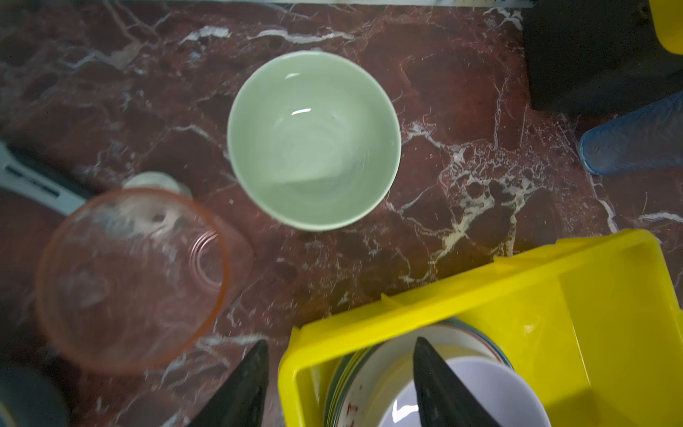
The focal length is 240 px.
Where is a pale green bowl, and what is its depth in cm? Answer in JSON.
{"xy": [314, 134], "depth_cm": 28.2}
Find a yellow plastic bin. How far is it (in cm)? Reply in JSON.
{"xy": [575, 304], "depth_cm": 30.4}
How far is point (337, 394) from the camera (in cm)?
21.8
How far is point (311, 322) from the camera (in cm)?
26.2
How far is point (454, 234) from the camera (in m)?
0.30
